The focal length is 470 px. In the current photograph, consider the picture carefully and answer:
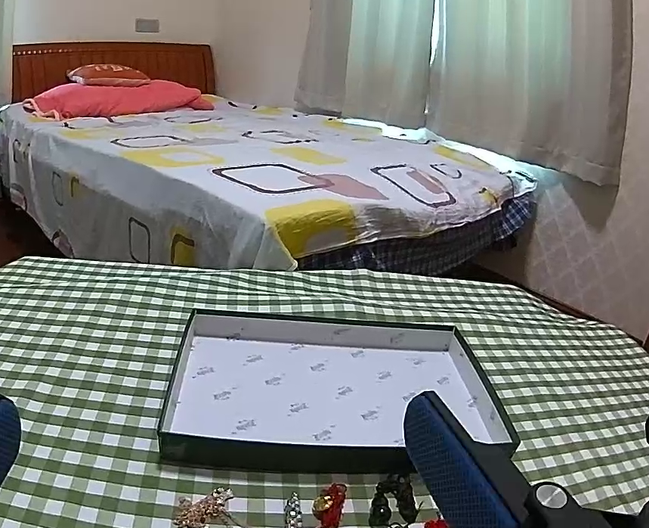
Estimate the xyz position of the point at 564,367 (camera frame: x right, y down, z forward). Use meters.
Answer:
(0.343, 0.137, 0.579)

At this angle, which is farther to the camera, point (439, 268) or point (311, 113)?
point (311, 113)

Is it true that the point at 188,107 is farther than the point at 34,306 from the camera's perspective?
Yes

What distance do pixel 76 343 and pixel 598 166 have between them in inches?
69.19

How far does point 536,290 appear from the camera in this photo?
6.115 feet

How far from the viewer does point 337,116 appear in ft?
7.381

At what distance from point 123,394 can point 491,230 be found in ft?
4.549

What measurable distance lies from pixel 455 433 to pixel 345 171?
1.128m

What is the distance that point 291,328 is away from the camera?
0.537 m

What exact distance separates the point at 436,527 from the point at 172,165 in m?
0.912

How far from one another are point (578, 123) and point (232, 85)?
6.881 feet

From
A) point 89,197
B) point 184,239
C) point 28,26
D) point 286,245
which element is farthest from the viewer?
point 28,26

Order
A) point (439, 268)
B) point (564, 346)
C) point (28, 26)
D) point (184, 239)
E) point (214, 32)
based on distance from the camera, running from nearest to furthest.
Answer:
point (564, 346), point (184, 239), point (439, 268), point (28, 26), point (214, 32)

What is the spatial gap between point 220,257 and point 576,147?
145.3 centimetres

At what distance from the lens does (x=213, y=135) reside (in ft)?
4.901

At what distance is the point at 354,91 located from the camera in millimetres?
2112

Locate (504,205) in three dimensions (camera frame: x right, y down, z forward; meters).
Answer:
(0.653, -0.204, 1.580)

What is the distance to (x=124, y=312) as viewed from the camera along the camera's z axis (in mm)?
546

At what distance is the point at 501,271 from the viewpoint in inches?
76.89

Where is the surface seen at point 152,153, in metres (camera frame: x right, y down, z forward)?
(-0.427, -0.284, 1.105)

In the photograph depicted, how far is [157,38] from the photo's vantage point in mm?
2534

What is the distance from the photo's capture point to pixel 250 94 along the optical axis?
271.2 centimetres

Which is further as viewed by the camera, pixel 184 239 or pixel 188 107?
pixel 188 107
